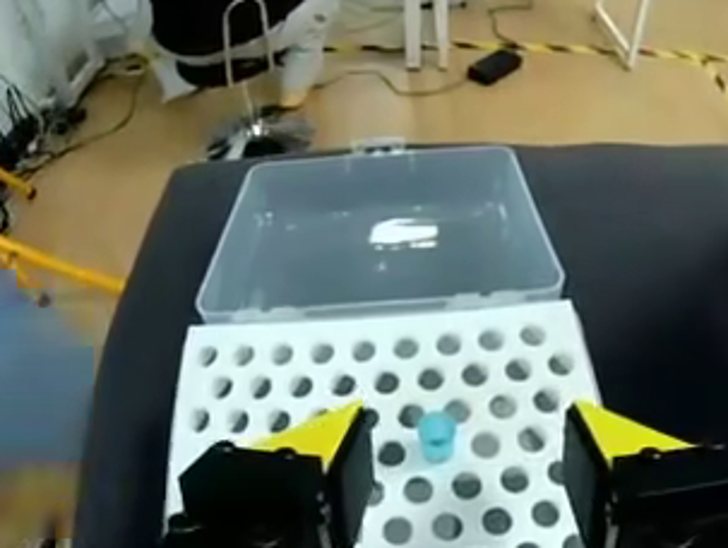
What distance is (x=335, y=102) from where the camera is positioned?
1632 mm

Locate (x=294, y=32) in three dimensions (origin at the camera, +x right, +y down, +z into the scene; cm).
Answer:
(-19.0, -57.9, 114.5)

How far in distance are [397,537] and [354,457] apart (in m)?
0.035

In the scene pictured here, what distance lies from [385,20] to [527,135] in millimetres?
928

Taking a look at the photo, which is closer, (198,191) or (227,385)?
(227,385)

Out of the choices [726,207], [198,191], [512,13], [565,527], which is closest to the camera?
[565,527]

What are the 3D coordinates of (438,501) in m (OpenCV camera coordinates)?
(0.018, 0.061, 0.127)

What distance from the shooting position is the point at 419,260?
0.765 feet

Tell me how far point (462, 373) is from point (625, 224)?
161 millimetres

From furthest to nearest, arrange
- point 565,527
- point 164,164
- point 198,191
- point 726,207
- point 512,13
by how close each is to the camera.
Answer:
1. point 512,13
2. point 164,164
3. point 198,191
4. point 726,207
5. point 565,527

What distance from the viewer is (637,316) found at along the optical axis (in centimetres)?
21.8

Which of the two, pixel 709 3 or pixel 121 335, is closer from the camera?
pixel 121 335

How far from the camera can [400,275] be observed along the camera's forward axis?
0.758 feet

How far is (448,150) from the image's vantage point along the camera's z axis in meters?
0.240

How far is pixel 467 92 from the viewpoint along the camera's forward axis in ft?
5.185

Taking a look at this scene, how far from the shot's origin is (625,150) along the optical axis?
283mm

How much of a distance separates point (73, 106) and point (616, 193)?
221.2 cm

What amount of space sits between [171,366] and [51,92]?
229.8 cm

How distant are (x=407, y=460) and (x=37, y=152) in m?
2.163

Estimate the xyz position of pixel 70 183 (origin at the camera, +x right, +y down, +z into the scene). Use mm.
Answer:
(-1057, -279, 1582)

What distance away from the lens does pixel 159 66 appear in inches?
67.69

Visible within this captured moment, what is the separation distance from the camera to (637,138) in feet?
4.485

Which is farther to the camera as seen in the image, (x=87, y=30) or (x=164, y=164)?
(x=87, y=30)
